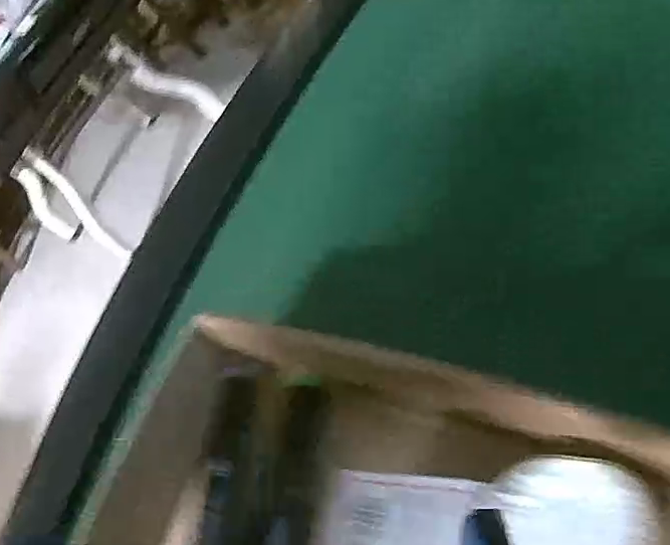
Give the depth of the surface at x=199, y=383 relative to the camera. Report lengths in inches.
Around 9.6 in.

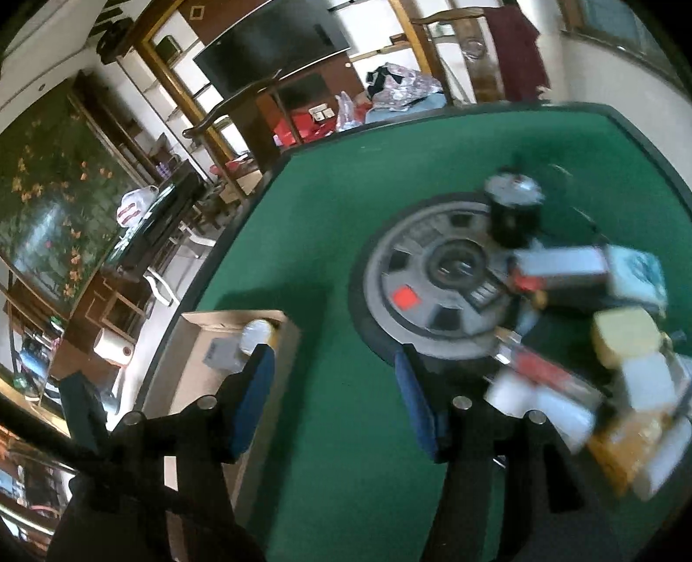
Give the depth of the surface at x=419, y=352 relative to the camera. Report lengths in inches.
Around 8.2 in.

